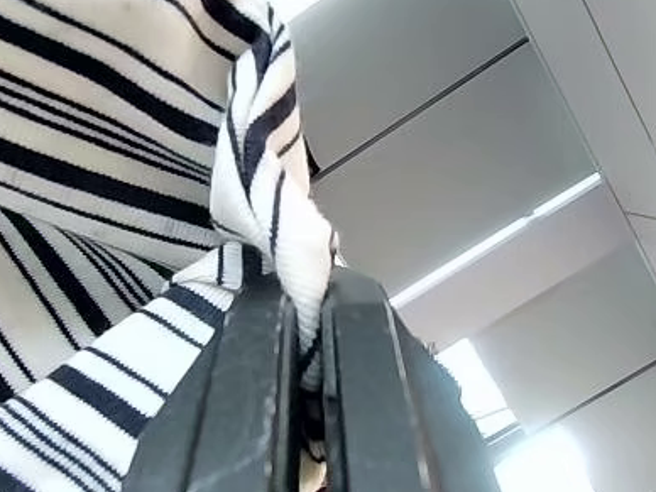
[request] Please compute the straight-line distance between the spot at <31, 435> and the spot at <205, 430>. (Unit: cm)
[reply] 4.5 centimetres
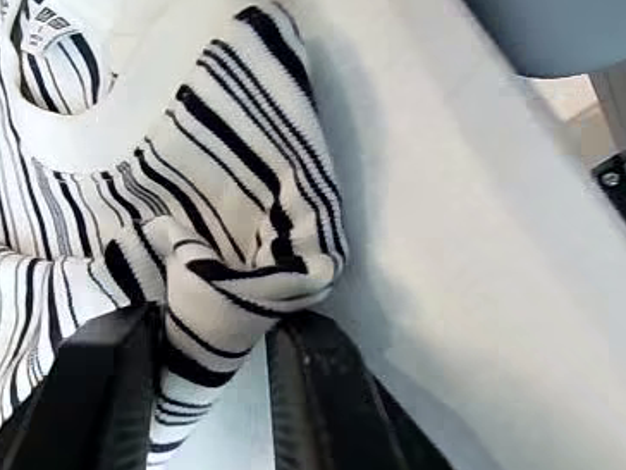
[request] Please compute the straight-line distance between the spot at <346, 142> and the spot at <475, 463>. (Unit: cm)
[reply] 5.8 centimetres
